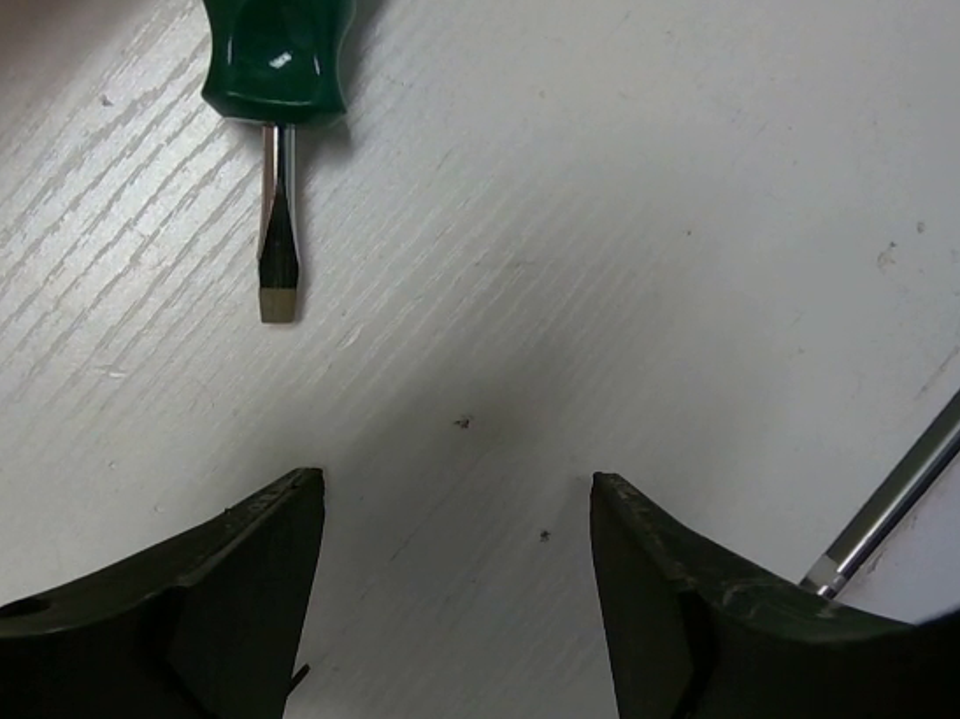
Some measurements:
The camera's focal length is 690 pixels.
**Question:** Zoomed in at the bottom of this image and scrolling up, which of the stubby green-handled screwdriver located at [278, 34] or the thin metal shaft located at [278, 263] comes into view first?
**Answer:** the thin metal shaft

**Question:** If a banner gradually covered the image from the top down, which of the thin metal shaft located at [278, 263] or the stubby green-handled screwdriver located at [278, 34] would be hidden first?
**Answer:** the stubby green-handled screwdriver

